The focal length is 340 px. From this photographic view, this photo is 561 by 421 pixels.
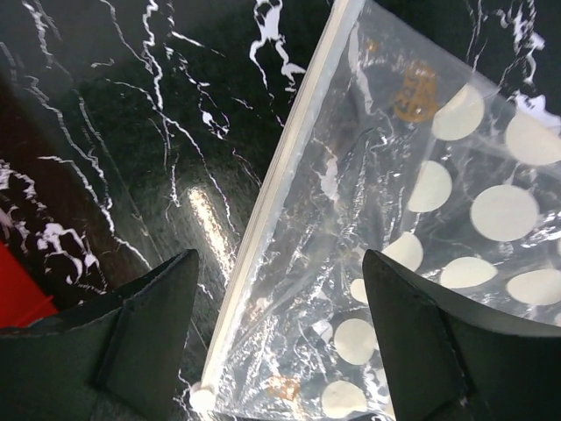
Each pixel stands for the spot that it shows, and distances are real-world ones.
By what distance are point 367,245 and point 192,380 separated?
0.568 ft

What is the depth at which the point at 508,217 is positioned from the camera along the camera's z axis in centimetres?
19.8

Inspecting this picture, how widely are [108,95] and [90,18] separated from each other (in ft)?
0.136

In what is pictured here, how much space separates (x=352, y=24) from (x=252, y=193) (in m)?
0.113

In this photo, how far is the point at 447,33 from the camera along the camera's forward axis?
189mm

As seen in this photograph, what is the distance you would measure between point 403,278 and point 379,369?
0.147 meters

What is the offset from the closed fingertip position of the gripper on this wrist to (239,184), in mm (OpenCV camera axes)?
(-26, -38, 70)

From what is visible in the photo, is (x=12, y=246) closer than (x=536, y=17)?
No

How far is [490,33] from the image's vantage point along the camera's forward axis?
188 millimetres

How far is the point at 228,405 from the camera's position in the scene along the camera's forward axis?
9.36 inches

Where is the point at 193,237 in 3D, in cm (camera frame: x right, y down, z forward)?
(-6.1, 1.5, 23.1)

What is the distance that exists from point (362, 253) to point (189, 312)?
0.129 m

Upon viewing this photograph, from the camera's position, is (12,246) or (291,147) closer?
(291,147)

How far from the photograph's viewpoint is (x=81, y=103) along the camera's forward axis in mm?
207

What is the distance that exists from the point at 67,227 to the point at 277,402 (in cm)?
19.0

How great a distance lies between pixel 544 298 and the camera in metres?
0.204

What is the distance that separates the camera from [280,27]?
0.191 m

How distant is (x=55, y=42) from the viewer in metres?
0.197

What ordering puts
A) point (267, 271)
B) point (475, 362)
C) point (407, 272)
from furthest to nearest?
point (267, 271) → point (407, 272) → point (475, 362)

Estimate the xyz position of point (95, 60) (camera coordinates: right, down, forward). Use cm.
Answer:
(-11.1, -9.0, 19.9)

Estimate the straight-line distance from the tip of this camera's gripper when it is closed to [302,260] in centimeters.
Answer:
8.5

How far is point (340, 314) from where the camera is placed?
22.3cm

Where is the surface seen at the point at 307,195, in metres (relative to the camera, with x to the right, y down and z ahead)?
(0.015, -0.012, 0.219)

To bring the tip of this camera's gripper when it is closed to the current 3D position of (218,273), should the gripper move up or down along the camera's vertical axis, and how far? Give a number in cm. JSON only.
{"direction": "down", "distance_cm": 2.2}

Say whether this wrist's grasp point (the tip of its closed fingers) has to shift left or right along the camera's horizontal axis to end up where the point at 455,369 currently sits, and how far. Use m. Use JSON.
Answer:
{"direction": "right", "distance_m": 0.038}

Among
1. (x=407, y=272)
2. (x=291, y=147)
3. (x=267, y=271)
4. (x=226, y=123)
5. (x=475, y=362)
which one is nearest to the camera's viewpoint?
(x=475, y=362)

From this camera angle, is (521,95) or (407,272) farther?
(521,95)
